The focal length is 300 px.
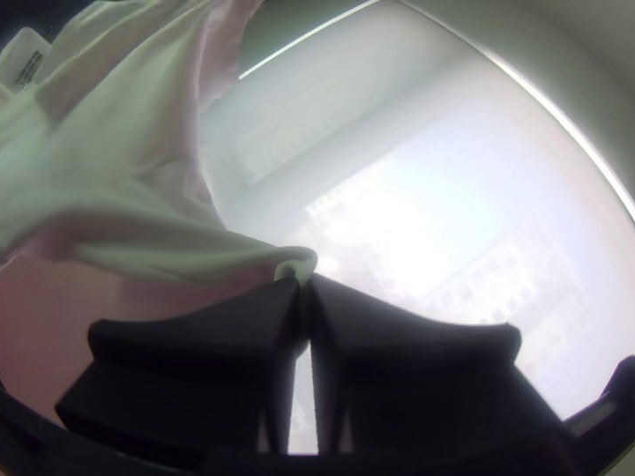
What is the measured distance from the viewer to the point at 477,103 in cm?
75.8

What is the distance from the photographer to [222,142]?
3.413 feet

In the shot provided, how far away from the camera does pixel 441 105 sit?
798mm

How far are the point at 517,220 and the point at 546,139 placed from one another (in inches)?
11.02

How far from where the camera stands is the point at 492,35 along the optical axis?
2.542 ft

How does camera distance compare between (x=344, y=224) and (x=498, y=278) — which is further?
(x=344, y=224)

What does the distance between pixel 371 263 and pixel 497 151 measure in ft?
1.541

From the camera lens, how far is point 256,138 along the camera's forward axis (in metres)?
0.993

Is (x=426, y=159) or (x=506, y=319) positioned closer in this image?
(x=506, y=319)

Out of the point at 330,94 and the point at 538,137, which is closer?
the point at 538,137

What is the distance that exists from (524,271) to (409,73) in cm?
70.5

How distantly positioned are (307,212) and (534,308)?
0.664 meters

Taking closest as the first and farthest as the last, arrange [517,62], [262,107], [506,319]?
[506,319] → [517,62] → [262,107]

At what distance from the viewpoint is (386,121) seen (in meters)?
0.848

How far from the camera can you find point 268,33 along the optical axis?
116.1cm

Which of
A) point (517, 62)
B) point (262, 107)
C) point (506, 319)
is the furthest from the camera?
point (262, 107)

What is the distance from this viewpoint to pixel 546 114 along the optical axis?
667 mm

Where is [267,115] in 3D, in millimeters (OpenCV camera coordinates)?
(-177, -431, 1005)

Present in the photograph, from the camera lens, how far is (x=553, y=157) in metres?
0.640

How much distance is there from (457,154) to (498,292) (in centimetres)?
38.3

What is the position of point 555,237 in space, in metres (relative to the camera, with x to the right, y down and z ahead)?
(0.607, 0.020, 0.601)

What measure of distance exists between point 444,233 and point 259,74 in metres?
0.935

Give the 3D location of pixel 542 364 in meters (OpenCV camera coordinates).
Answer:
(0.543, 0.327, 0.537)
